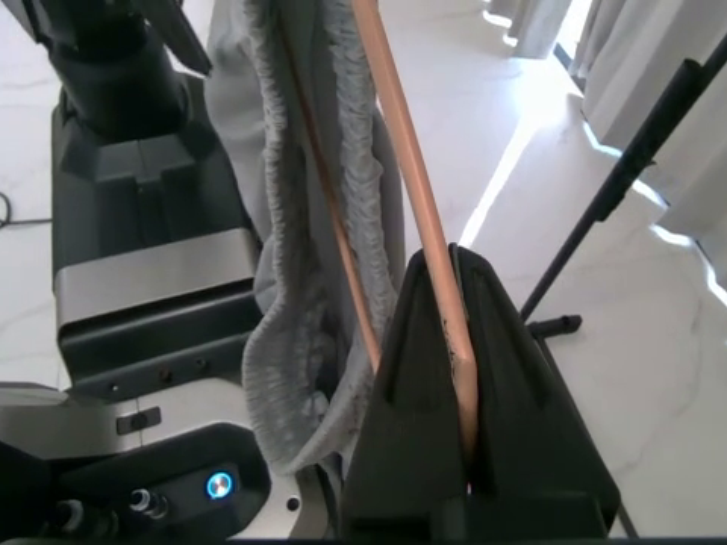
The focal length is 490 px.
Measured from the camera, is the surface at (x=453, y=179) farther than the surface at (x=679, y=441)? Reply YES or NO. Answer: YES.
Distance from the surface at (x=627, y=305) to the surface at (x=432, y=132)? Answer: 0.82 metres.
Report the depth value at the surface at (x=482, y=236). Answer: 1.37 metres.
